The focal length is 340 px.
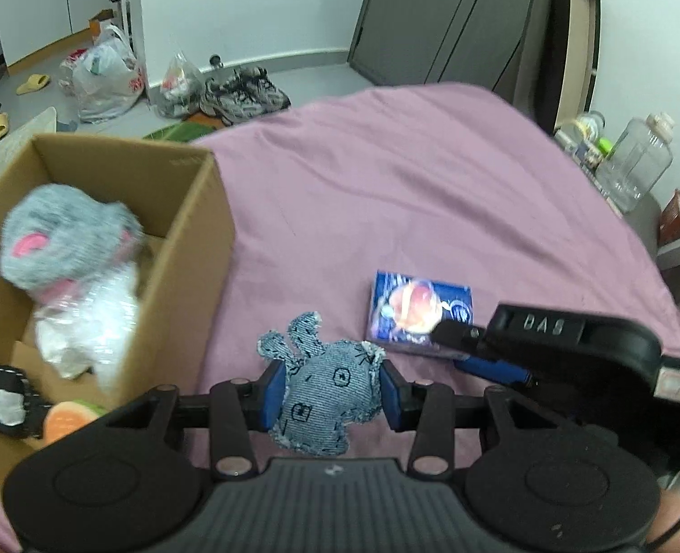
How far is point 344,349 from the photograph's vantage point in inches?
5.48

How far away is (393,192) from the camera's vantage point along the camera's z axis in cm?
28.6

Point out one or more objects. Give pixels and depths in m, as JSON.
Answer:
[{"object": "pink bedsheet", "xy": [427, 189], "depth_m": 0.294}, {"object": "tissue pack", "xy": [420, 309], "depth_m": 0.211}, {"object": "denim rabbit-head toy", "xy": [325, 400], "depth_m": 0.130}, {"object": "cardboard box", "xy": [187, 275], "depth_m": 0.146}]

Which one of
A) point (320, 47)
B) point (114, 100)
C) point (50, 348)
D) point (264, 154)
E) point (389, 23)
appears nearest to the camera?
point (50, 348)

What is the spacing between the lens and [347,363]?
0.136 m

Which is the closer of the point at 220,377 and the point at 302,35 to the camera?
the point at 220,377

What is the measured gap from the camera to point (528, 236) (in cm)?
29.0

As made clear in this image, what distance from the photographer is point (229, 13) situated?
0.840 metres

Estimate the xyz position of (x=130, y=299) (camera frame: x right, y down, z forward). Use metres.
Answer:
(-0.113, 0.011, 0.156)

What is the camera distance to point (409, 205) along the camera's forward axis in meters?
0.283

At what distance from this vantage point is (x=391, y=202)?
0.280 m

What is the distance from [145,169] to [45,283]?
8.8cm

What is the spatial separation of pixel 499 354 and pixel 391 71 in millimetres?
1376

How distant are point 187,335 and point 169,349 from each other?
19 millimetres

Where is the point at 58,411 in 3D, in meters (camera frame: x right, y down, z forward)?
(-0.157, 0.074, 0.126)

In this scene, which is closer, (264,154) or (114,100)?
(264,154)

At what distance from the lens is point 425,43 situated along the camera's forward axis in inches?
39.09

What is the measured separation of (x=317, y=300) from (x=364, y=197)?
104 mm
